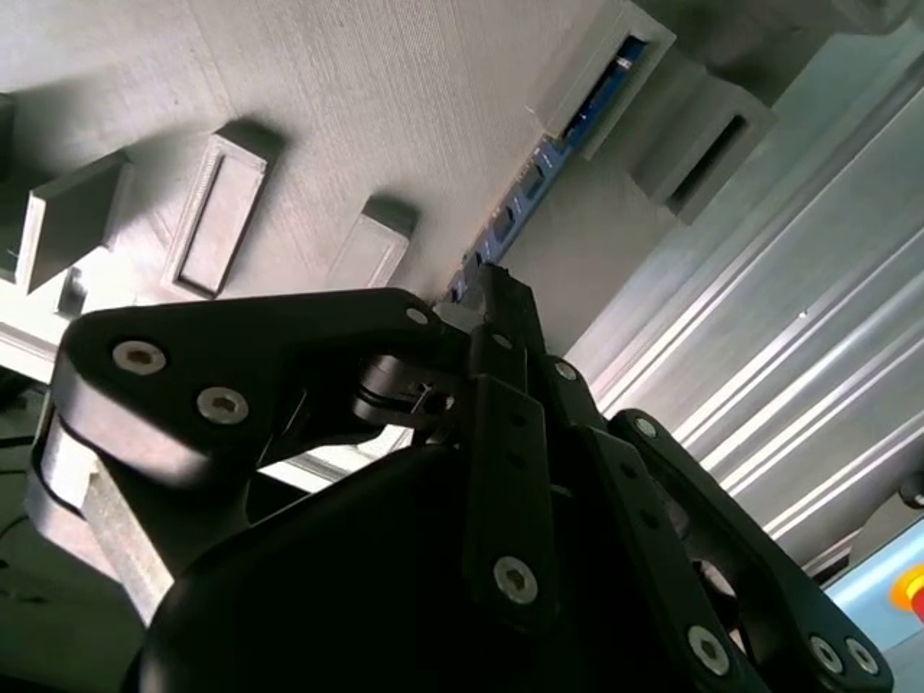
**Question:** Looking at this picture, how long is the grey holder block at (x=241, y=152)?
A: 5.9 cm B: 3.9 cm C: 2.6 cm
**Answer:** A

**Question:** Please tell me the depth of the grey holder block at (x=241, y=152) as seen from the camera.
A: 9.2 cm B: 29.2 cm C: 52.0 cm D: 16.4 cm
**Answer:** D

